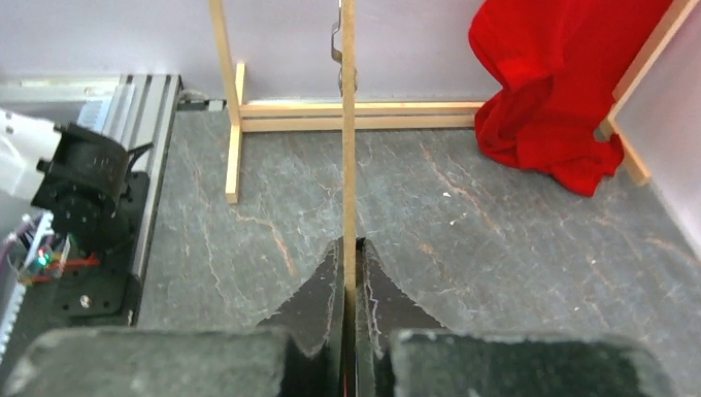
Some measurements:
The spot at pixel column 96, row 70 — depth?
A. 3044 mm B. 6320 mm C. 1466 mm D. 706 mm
D.
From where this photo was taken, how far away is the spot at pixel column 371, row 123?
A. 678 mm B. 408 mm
A.
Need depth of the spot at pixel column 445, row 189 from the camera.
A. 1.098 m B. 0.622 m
B.
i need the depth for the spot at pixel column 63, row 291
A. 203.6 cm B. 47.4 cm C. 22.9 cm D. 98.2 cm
B.
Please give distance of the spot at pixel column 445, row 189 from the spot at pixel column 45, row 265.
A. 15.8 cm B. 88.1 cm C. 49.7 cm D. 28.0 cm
C.
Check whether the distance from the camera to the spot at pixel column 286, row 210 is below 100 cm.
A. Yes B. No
A.
